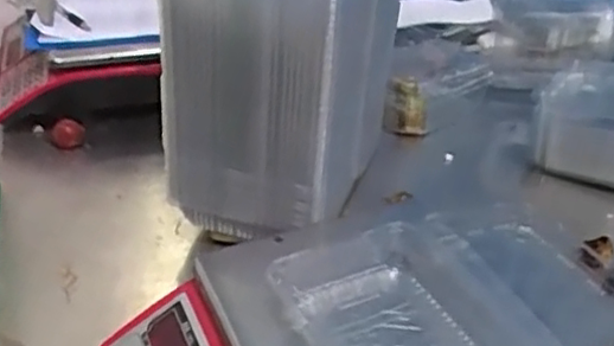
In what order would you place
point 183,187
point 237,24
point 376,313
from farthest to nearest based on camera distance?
point 183,187
point 237,24
point 376,313

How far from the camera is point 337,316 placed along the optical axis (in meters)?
0.540

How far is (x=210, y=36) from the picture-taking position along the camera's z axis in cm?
62.1

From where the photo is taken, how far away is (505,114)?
994 mm

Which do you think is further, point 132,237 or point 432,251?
point 132,237

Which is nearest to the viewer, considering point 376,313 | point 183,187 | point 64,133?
point 376,313

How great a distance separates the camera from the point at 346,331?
0.523 meters

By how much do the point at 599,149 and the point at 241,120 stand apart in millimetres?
435

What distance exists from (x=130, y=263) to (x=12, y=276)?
0.115 meters

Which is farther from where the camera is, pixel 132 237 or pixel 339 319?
pixel 132 237

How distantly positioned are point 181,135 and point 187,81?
58 mm

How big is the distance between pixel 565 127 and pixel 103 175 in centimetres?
54.8

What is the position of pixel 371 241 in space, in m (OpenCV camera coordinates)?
(0.051, 0.054, 0.576)

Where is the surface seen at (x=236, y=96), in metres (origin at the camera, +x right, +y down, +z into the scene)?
(-0.061, -0.066, 0.641)

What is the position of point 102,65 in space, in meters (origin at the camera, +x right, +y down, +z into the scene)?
(-0.242, -0.127, 0.880)

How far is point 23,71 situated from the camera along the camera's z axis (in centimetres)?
94.4

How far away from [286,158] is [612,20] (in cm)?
56.1

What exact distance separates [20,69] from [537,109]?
64.8 centimetres

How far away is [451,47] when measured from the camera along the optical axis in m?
1.054

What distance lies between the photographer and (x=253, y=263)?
22.92 inches

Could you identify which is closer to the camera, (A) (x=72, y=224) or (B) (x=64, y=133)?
(A) (x=72, y=224)

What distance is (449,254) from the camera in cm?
58.9

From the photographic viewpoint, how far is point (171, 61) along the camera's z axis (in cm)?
65.6
